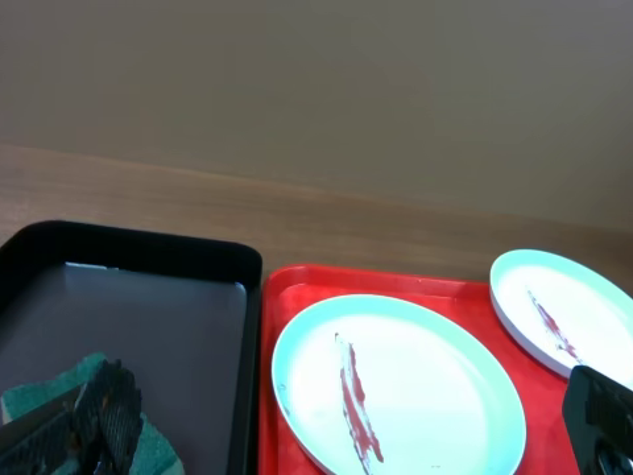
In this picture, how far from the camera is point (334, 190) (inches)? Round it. 25 inches.
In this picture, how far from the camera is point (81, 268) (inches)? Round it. 15 inches.
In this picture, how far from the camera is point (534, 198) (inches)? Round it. 27 inches.
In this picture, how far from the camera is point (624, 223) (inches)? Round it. 29 inches.
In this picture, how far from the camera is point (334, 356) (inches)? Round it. 13 inches.
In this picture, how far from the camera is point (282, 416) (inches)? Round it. 11 inches.
